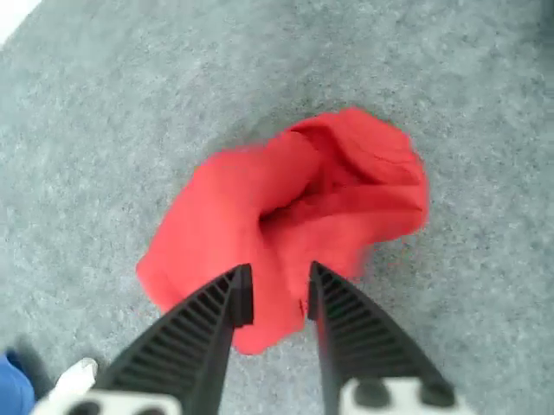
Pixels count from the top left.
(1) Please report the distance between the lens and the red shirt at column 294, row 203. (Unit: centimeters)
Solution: I'd estimate 26.3 centimeters.
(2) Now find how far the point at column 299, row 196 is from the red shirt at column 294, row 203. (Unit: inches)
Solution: Looks like 0.3 inches.
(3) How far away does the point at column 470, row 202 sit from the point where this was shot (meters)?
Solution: 0.277 meters or so.
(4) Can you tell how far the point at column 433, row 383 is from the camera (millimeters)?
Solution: Its depth is about 77 millimeters.
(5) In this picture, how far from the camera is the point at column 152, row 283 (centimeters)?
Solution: 28.3 centimeters or so.
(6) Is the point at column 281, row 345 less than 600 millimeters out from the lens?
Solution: yes
